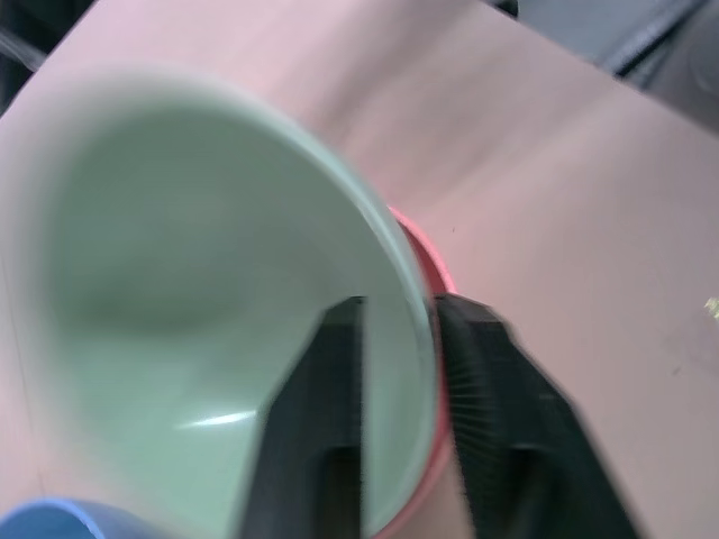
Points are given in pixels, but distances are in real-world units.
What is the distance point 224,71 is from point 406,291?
31.6 centimetres

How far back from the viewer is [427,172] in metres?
0.236

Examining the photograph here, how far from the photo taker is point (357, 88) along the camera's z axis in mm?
272

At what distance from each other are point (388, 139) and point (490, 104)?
0.190 ft

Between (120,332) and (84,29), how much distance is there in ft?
1.623

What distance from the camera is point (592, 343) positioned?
17.9 cm

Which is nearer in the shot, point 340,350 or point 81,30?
point 340,350

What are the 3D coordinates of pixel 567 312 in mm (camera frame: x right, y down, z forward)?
(88, 17, 187)

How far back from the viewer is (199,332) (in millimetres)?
145

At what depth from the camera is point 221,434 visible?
14.4 cm

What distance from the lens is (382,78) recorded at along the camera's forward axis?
26.6 cm

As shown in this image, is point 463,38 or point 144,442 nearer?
point 144,442

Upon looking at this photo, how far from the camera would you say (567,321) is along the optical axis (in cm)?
18.6

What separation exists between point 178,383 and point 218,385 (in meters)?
0.013

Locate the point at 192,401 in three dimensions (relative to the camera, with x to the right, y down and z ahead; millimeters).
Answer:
(-56, 43, 147)

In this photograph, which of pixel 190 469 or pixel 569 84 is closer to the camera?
pixel 190 469

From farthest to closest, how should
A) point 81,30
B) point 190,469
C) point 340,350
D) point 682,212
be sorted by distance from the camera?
point 81,30, point 682,212, point 190,469, point 340,350

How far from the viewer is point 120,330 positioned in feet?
0.461

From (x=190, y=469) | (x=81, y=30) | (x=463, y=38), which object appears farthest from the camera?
(x=81, y=30)

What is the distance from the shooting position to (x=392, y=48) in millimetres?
268

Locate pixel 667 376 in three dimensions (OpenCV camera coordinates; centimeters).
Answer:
(11.6, 3.9, 16.5)

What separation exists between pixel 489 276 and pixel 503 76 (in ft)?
0.356

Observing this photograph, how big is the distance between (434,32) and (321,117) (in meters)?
0.083
